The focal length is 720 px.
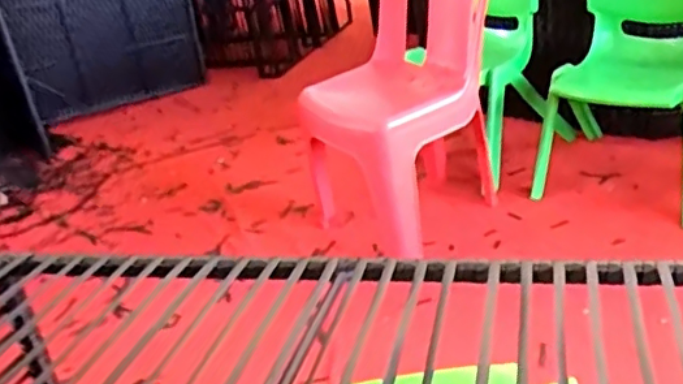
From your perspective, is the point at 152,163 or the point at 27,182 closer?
the point at 152,163

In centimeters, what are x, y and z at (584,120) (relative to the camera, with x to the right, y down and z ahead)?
(60.8, -17.9, 174.3)

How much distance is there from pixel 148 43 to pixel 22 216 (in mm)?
877

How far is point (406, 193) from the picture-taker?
1.38 m

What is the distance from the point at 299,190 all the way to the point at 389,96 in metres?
0.35

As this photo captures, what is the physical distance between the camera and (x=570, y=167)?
159.9cm

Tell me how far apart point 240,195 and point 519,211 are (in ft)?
2.32

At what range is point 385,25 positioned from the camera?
161.7cm

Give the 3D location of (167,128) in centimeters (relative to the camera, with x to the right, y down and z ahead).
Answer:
(-57.2, -21.4, 251.6)

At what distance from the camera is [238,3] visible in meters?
2.83

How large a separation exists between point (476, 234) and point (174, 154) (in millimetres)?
1030

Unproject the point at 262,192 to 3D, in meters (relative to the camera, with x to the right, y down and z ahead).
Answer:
(-0.194, -0.001, 1.865)

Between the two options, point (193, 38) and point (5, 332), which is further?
point (193, 38)

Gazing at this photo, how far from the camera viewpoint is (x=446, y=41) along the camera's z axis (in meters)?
1.58

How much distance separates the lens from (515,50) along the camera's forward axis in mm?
1741

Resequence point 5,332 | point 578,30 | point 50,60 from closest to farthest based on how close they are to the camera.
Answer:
point 5,332
point 578,30
point 50,60

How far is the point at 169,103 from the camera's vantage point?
2.70 meters

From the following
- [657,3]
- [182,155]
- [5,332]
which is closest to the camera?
[5,332]

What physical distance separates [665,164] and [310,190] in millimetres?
849

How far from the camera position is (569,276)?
551 mm

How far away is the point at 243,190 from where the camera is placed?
6.228 feet

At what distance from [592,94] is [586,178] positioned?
0.21 metres

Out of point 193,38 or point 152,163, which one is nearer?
point 152,163
